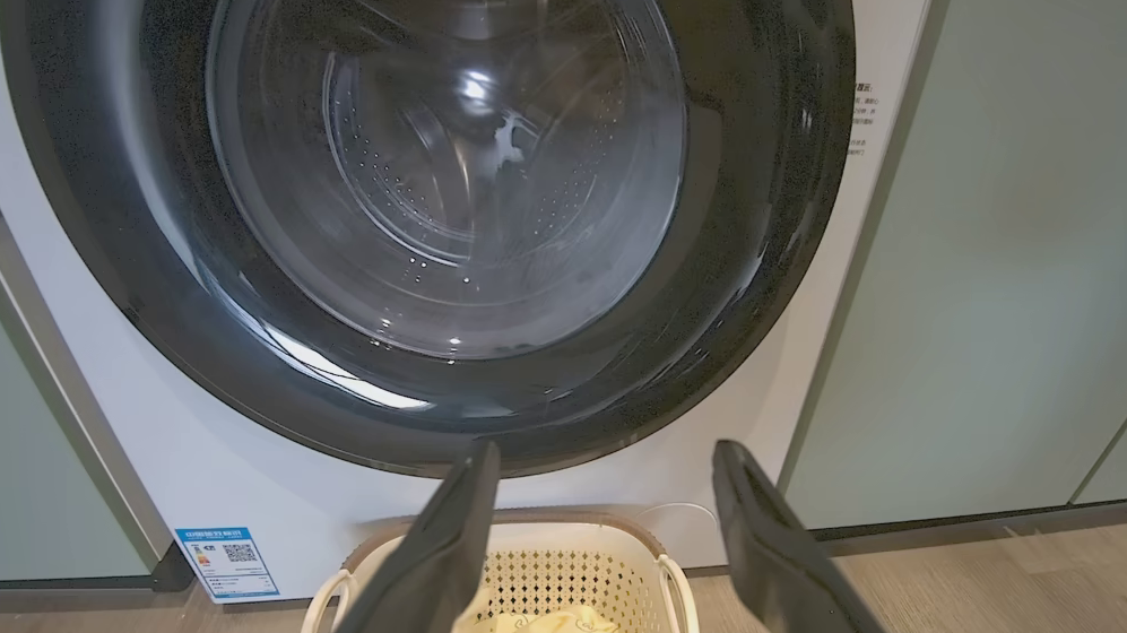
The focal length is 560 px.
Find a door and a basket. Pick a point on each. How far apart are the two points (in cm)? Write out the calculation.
Door: at (779, 206), depth ≈ 35.7 cm
Basket: at (531, 514), depth ≈ 54.4 cm
Offset in the image plane ≈ 30.8 cm
Depth offset = 54.4 − 35.7 = 18.7 cm
Total distance = √(offset in the image plane² + depth offset²) = √(30.8² + 18.7²) = 36.0 cm
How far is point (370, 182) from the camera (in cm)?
37.4
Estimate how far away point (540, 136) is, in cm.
36.6
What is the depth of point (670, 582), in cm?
49.8
